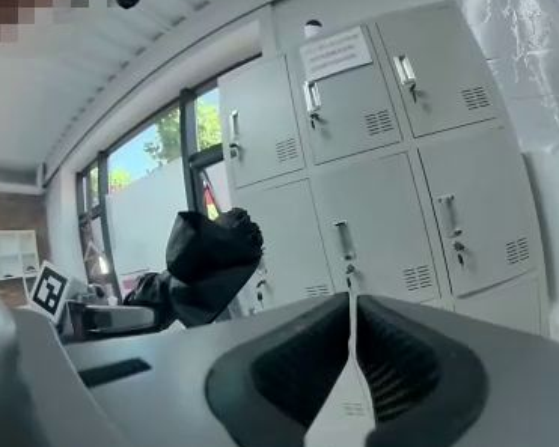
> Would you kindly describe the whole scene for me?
A gripper's two dark, ridged jaws reach into the view over a pale surface, with a crumpled black item standing beyond them. Behind are light grey lockers with handles and keys, next to tall dark-framed windows with green trees outside. On the left there is a black and white square marker, and further back a white shelf against a brick wall.
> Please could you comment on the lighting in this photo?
Daylight from the windows lights the room, and the view outside is quite bright.
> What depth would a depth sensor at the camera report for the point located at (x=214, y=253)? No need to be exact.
31 centimetres
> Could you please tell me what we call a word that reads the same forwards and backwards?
A palindrome.
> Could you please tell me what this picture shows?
It shows a wide-angle view from a gripper, with its dark jaws in the foreground, a crumpled black item behind them, and a bank of pale metal lockers beside tall windows.
